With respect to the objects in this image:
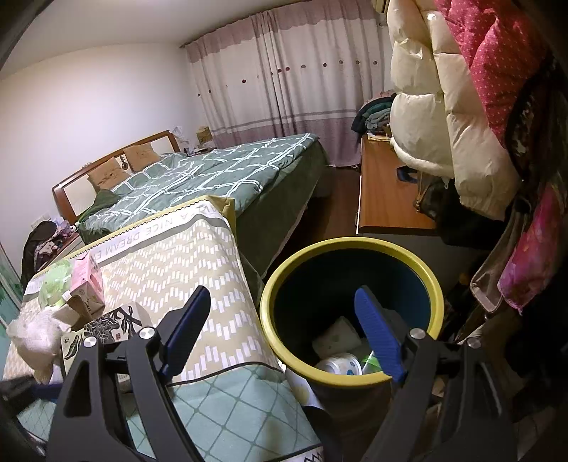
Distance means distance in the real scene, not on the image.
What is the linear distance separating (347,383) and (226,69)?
363.4 centimetres

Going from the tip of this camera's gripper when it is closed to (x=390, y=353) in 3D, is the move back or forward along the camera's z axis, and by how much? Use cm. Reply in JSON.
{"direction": "back", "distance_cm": 6.1}

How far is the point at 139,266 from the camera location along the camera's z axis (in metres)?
0.31

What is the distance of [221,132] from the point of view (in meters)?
3.15

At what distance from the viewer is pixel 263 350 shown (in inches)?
7.00

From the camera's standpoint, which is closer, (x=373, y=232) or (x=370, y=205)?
(x=373, y=232)

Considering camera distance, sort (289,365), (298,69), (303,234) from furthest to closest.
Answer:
1. (298,69)
2. (303,234)
3. (289,365)

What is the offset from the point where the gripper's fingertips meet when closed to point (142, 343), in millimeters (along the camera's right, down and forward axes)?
(-54, 6, -66)

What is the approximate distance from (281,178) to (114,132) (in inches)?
93.88

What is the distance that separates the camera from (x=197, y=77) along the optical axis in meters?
2.72

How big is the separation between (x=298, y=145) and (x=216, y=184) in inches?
32.52

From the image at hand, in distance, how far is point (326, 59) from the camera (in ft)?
6.91

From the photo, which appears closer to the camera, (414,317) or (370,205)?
(414,317)

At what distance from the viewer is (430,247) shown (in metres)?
0.53

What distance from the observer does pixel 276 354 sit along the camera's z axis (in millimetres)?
204

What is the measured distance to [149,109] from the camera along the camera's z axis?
91.34 inches

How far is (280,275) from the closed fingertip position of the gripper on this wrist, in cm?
18.1

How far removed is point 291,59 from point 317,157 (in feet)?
5.42

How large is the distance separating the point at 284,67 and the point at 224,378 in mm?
3200

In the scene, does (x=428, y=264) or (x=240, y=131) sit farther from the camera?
(x=240, y=131)

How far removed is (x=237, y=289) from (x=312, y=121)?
286.4 centimetres

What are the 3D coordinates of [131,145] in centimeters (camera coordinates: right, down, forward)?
(-193.1, -111.8, 216.5)

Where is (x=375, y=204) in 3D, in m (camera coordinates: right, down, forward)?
(0.320, -0.096, 0.694)

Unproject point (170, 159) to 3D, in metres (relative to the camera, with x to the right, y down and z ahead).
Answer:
(-1.358, -0.889, 2.330)

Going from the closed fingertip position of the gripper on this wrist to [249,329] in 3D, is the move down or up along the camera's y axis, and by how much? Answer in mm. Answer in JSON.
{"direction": "down", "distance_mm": 56}

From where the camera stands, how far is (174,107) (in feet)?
8.87

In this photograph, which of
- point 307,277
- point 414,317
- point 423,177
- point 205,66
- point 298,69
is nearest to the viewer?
point 414,317
